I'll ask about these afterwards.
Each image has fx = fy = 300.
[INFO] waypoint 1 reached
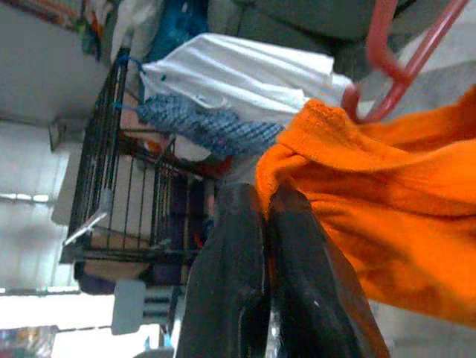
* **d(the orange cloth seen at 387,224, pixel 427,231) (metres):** 0.012
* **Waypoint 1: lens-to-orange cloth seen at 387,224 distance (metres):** 0.095
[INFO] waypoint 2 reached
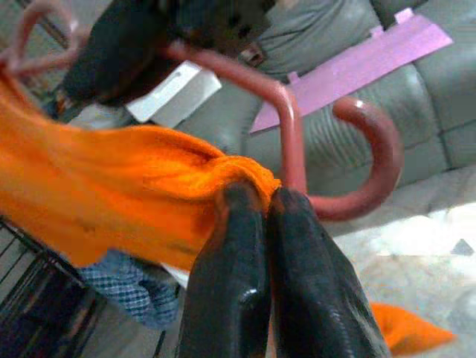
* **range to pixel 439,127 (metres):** 0.834
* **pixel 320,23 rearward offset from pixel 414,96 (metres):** 0.377
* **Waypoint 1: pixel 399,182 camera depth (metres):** 0.093
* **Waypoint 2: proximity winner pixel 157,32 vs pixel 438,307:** pixel 157,32
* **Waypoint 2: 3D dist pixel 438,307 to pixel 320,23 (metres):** 1.024
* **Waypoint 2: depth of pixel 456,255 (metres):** 0.804
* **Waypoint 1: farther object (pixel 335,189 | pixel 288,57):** pixel 288,57
